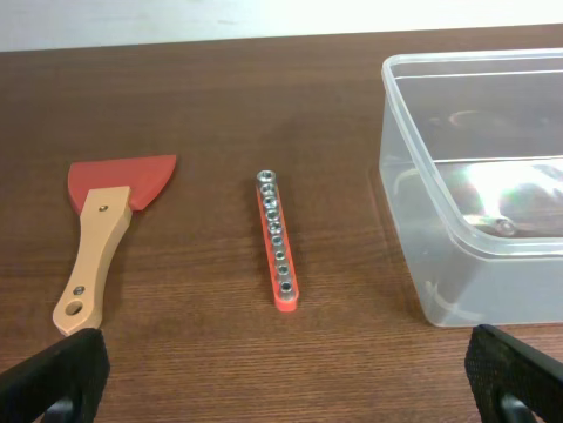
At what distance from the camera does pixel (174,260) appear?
That's 284 millimetres.
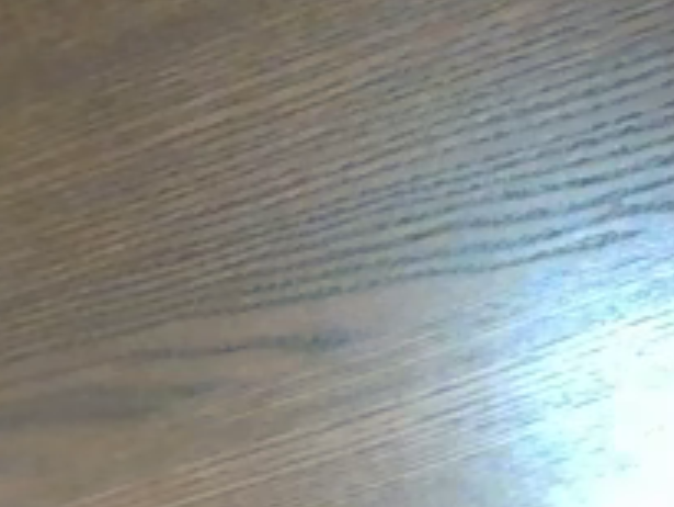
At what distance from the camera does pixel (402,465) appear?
That's 291 millimetres.
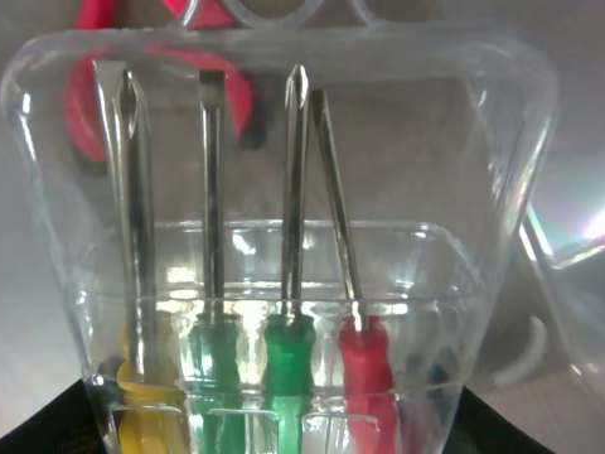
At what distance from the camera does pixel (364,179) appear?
That's 164 millimetres.
